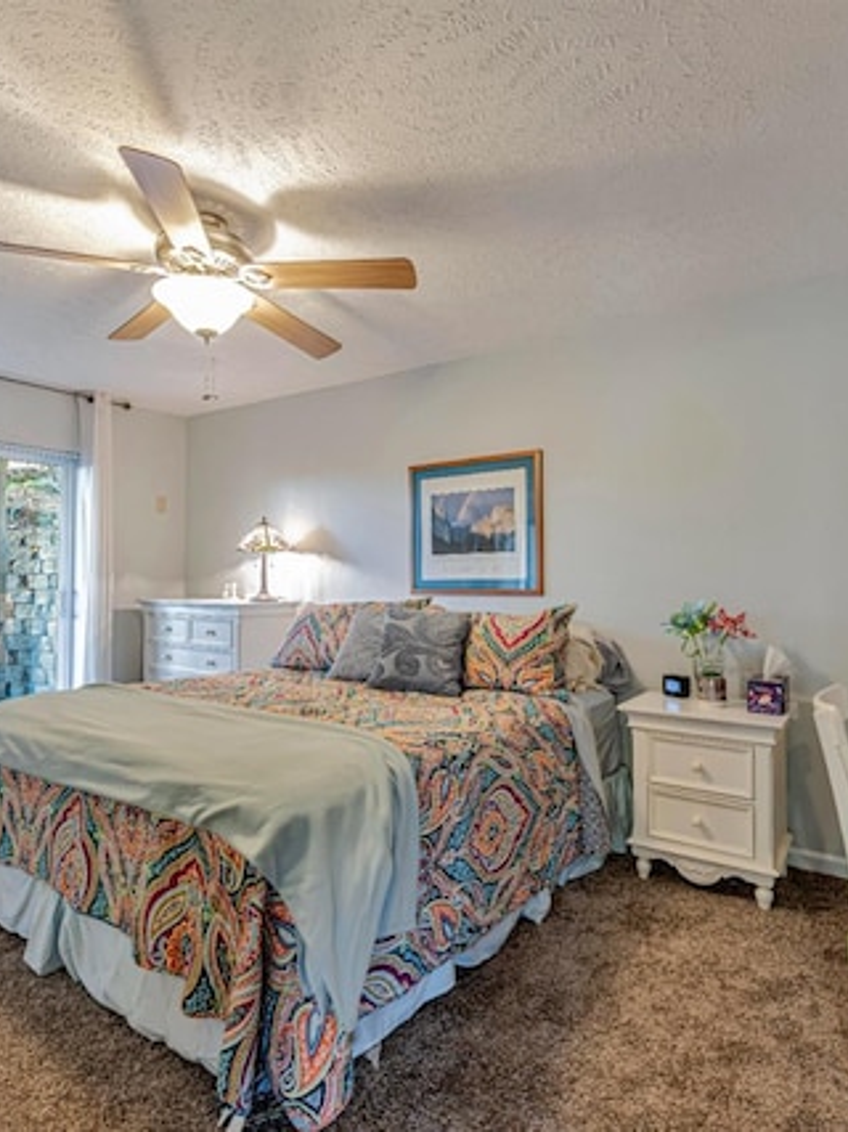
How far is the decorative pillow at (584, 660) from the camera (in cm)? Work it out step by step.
Edge pixels: (577, 620), (577, 692)
Actual span ~ 31.2 cm
Span in pixels = 692 - 620 = 72 px
Focal length ~ 720 px
Distance from the camera = focal length * actual span / span in pixels = 720 * 31.2 / 72 = 312.0 cm
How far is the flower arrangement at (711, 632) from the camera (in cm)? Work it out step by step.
Edge pixels: (684, 654), (744, 612)
Actual span ~ 30.1 cm
Span in pixels = sqrt((744 - 684)**2 + (654 - 612)**2) = 73 px
Distance from the camera = focal length * actual span / span in pixels = 720 * 30.1 / 73 = 296.9 cm
